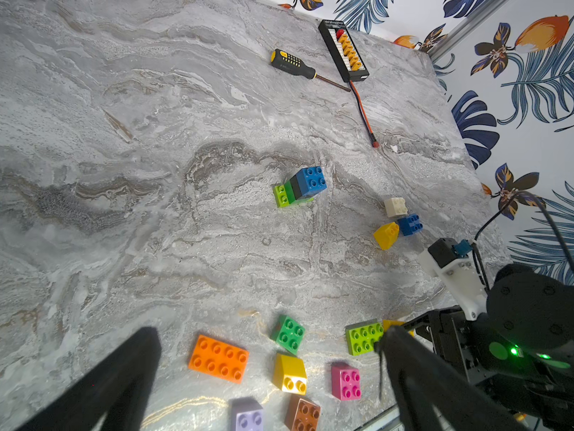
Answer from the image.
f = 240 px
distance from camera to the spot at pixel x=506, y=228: 696 millimetres
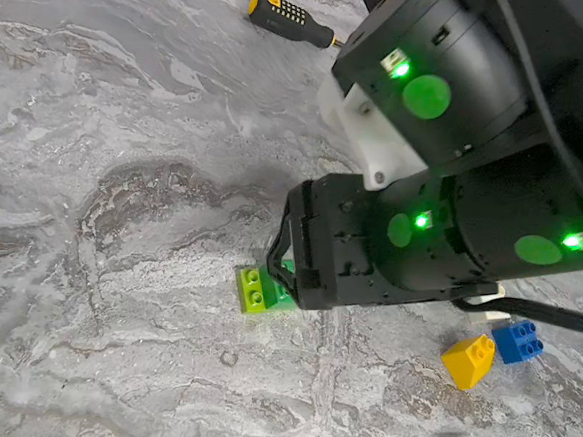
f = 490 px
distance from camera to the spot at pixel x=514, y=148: 193 millimetres
